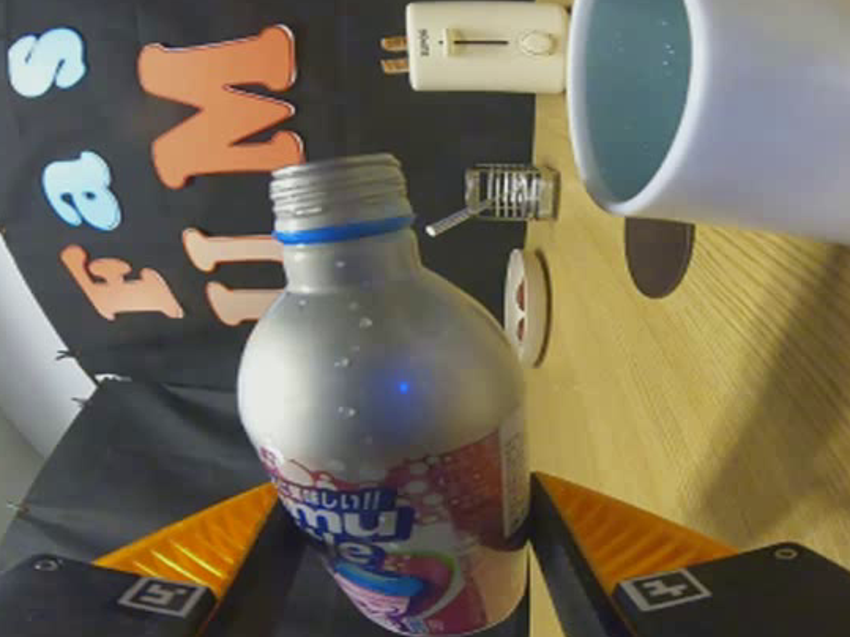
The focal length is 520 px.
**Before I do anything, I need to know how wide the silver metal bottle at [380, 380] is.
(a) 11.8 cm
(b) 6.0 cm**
(b)

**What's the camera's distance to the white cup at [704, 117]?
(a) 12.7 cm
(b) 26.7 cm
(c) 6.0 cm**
(c)

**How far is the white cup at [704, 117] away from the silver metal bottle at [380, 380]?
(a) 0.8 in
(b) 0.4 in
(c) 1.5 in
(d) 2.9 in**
(d)

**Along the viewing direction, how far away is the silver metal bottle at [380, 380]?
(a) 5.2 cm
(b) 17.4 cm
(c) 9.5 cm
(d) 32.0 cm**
(c)

